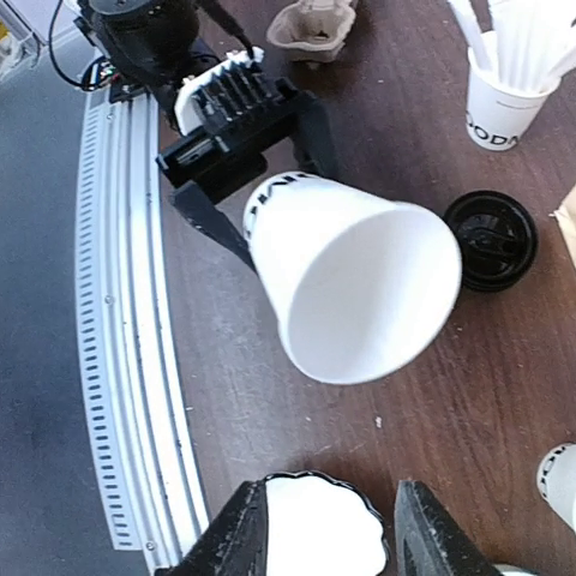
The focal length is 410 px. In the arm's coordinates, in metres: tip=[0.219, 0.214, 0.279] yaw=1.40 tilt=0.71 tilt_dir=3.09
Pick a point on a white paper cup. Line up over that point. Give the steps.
White paper cup: pixel (358, 267)
Going straight down, the gripper lands at: (364, 430)
Gap right in the picture ≈ 0.008 m
Gap up in the picture ≈ 0.079 m
Picture right, in the arm's axes = (cos(yaw), sin(yaw)) = (cos(1.40), sin(1.40)) = (0.170, 0.985)
Picture up, in the arm's axes = (-sin(yaw), cos(yaw)) = (-0.985, 0.170)
Move = gap right × picture right + gap up × picture up = 0.008 × (0.170, 0.985) + 0.079 × (-0.985, 0.170) = (-0.076, 0.021) m
New position = tip + move = (0.219, 0.214) + (-0.076, 0.021) = (0.143, 0.235) m
Distance to move = √((-0.076)² + 0.021²) = 0.079 m
Already lined up (within 0.02 m)? 0.079 ≥ 0.02, so no
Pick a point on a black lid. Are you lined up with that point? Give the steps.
Black lid: pixel (493, 228)
Going straight down, the gripper lands at: (364, 430)
Gap right in the picture ≈ 0.129 m
Gap up in the picture ≈ 0.172 m
Picture right, in the arm's axes = (cos(yaw), sin(yaw)) = (cos(1.40), sin(1.40)) = (0.170, 0.985)
Picture up, in the arm's axes = (-sin(yaw), cos(yaw)) = (-0.985, 0.170)
Move = gap right × picture right + gap up × picture up = 0.129 × (0.170, 0.985) + 0.172 × (-0.985, 0.170) = (-0.147, 0.156) m
New position = tip + move = (0.219, 0.214) + (-0.147, 0.156) = (0.072, 0.370) m
Distance to move = √((-0.147)² + 0.156²) = 0.214 m
Lined up (within 0.02 m)? 0.214 ≥ 0.02, so no
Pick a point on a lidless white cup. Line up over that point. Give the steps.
Lidless white cup: pixel (502, 113)
Going straight down, the gripper lands at: (364, 430)
Gap right in the picture ≈ 0.147 m
Gap up in the picture ≈ 0.271 m
Picture right, in the arm's axes = (cos(yaw), sin(yaw)) = (cos(1.40), sin(1.40)) = (0.170, 0.985)
Picture up, in the arm's axes = (-sin(yaw), cos(yaw)) = (-0.985, 0.170)
Move = gap right × picture right + gap up × picture up = 0.147 × (0.170, 0.985) + 0.271 × (-0.985, 0.170) = (-0.242, 0.191) m
New position = tip + move = (0.219, 0.214) + (-0.242, 0.191) = (-0.023, 0.405) m
Distance to move = √((-0.242)² + 0.191²) = 0.308 m
Already lined up (within 0.02 m)? 0.308 ≥ 0.02, so no
